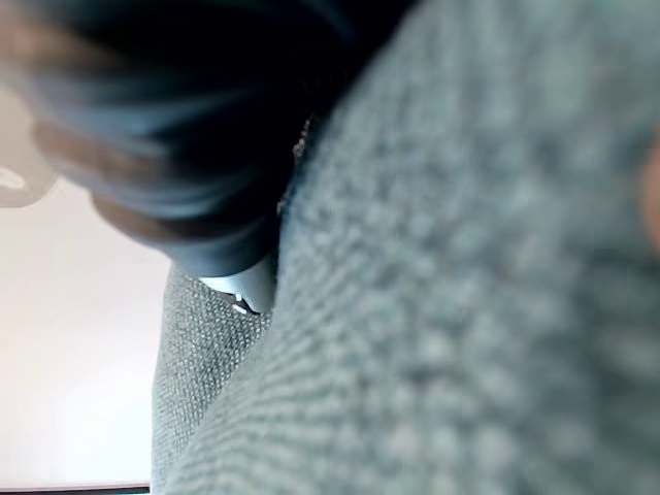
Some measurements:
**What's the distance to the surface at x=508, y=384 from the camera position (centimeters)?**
4.3 centimeters

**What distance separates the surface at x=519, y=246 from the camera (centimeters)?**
4.4 centimeters

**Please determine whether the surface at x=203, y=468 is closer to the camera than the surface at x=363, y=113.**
no

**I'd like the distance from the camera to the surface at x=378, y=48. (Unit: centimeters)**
5.7 centimeters

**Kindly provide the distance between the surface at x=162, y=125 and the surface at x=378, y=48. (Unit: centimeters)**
3.9 centimeters

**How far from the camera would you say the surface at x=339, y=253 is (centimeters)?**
6.1 centimeters

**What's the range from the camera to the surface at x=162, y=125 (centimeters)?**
4.9 centimeters

